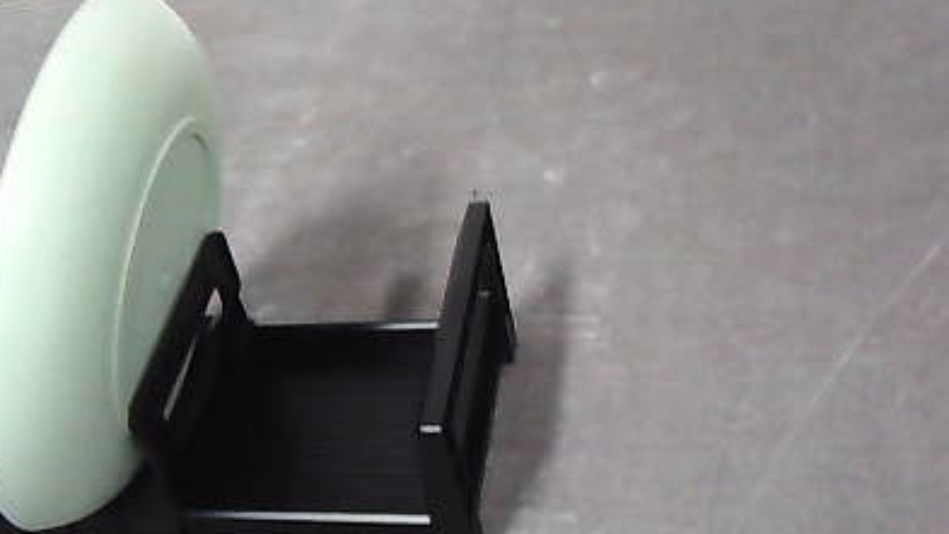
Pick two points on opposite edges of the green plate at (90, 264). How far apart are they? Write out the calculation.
Real size ~ 18.0 cm
Edges: (6, 514), (172, 10)
Apparent size = sqrt((172 - 6)**2 + (514 - 10)**2) = 531 px
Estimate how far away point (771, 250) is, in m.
0.472
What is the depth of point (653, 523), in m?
0.392
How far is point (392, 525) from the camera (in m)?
0.397
